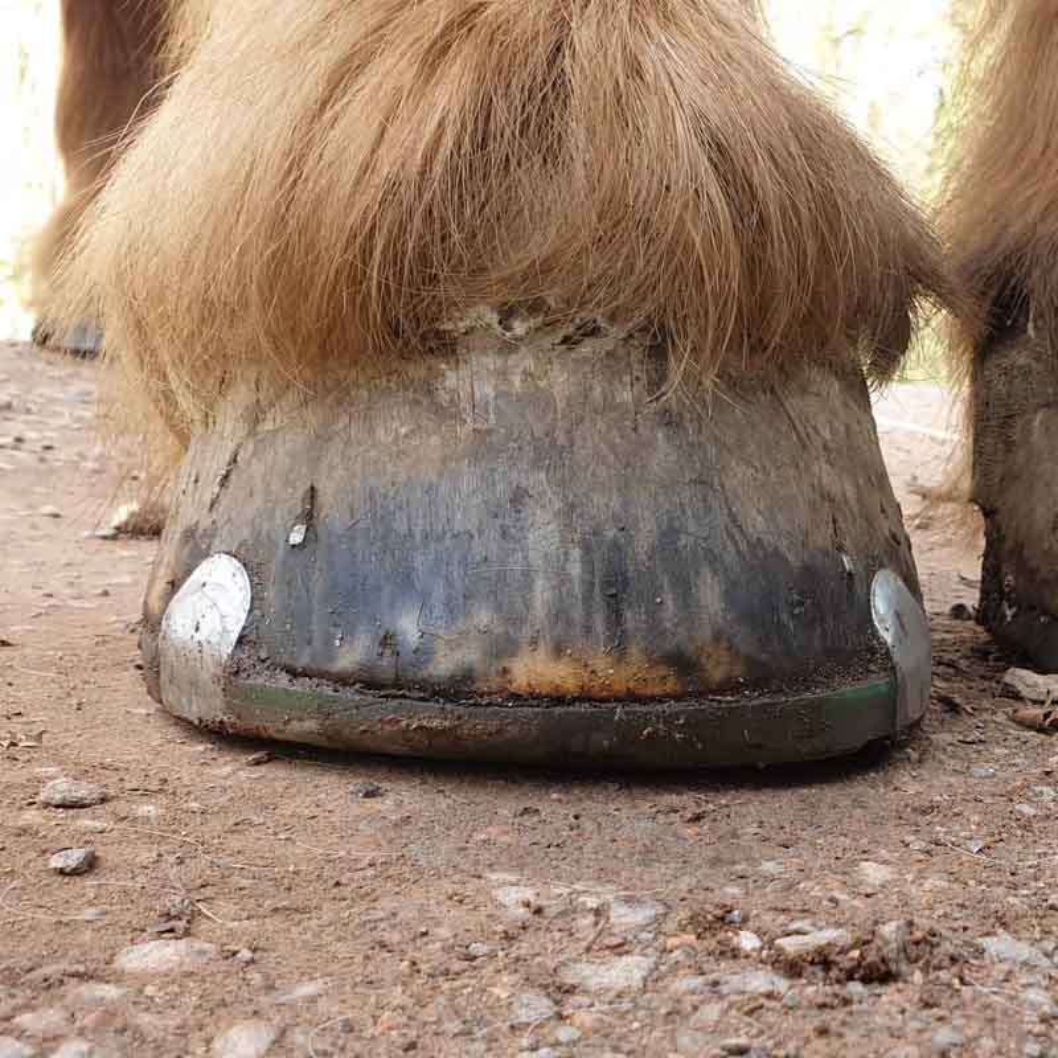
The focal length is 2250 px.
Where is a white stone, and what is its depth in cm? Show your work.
Position in the image: (165, 956)
Edge pixels: (114, 962), (218, 951)
Size in the image = sqrt((218 - 114)**2 + (962 - 951)**2) = 105 px
Physical size ~ 2.2 cm
Depth = focal length * physical size / size in the image = 2250 * 2.2 / 105 = 47.1 cm
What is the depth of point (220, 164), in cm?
58.6
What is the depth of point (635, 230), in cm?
56.9
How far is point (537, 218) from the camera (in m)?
0.572
